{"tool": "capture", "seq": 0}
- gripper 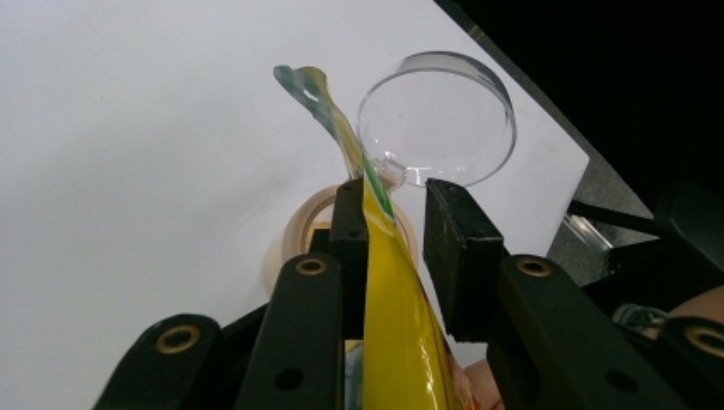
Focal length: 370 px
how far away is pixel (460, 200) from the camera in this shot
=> 97 mm.
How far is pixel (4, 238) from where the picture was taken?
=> 226 mm.
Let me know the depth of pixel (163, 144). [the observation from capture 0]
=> 278 mm.
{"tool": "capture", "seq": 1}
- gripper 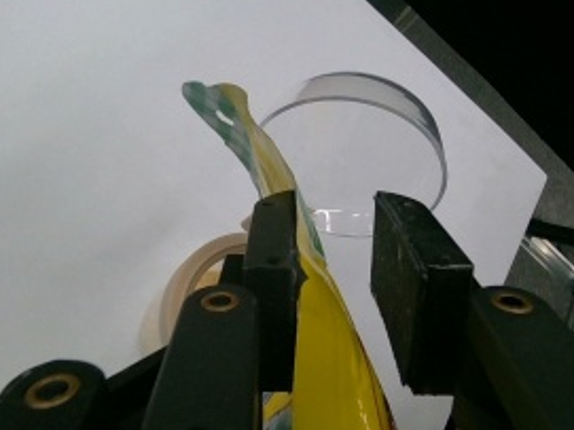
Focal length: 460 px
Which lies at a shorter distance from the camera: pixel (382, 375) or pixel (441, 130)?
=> Pixel (382, 375).
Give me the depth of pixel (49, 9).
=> 316 mm.
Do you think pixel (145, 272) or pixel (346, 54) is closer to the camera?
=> Pixel (145, 272).
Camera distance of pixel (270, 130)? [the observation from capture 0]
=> 314 mm.
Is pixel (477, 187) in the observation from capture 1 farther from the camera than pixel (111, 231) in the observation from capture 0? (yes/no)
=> Yes.
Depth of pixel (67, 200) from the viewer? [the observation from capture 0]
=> 244 mm.
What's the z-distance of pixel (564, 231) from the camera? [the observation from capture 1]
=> 1286 mm.
